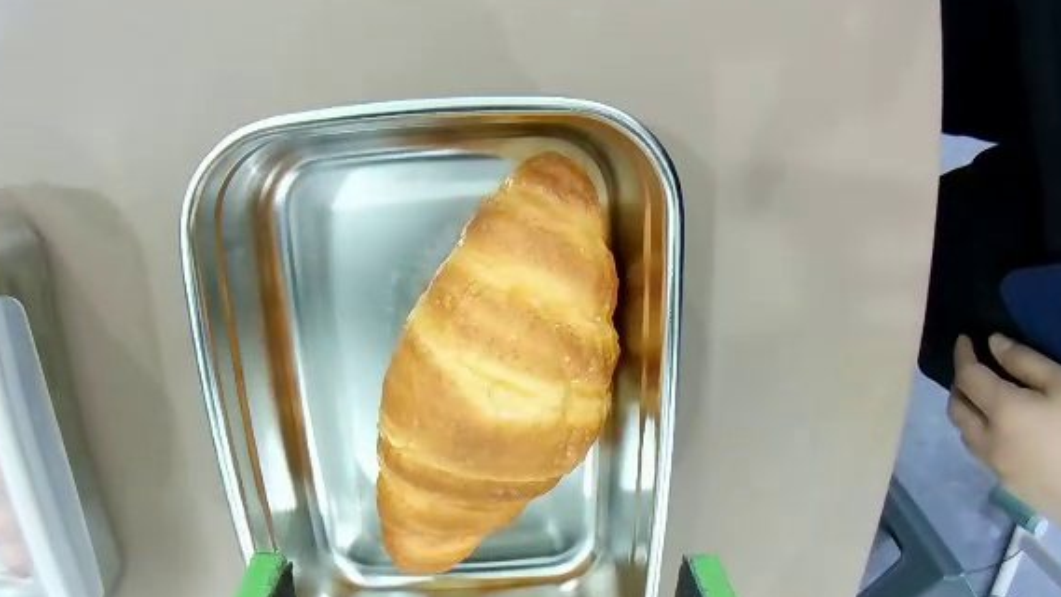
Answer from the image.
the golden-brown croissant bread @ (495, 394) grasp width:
6.4 cm
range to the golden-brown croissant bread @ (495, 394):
18.4 cm
